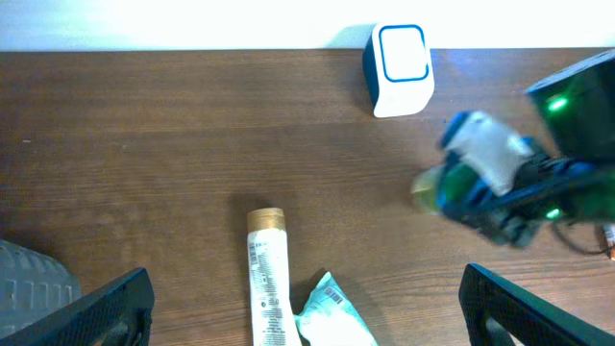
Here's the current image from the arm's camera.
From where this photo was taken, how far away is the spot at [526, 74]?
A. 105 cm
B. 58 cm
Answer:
B
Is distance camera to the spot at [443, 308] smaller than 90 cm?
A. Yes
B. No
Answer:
A
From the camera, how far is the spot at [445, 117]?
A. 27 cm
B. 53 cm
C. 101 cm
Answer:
B
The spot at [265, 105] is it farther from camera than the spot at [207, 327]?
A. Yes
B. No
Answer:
A
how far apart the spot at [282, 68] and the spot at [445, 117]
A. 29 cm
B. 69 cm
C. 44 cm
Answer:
A
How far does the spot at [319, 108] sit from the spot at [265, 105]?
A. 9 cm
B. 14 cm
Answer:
A
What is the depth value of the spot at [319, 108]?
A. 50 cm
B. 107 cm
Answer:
A
